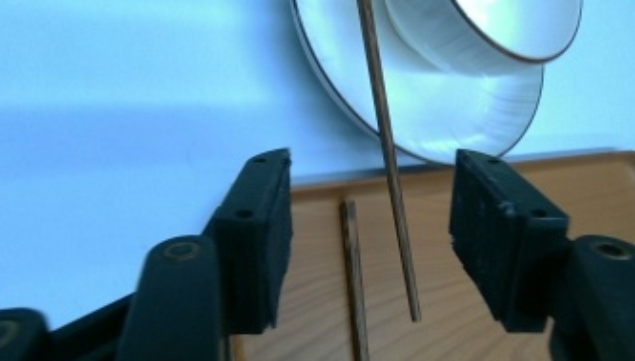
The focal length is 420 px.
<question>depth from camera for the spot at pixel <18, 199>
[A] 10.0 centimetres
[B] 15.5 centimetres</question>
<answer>B</answer>
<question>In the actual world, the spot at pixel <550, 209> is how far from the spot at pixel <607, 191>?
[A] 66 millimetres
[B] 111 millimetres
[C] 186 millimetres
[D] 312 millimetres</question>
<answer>D</answer>
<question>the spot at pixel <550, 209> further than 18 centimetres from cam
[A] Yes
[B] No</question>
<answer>B</answer>
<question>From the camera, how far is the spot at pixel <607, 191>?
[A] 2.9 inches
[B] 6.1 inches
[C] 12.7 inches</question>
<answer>C</answer>
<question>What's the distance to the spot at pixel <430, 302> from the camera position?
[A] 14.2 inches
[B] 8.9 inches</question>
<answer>B</answer>
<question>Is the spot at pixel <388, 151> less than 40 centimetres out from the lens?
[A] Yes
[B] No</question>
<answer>A</answer>
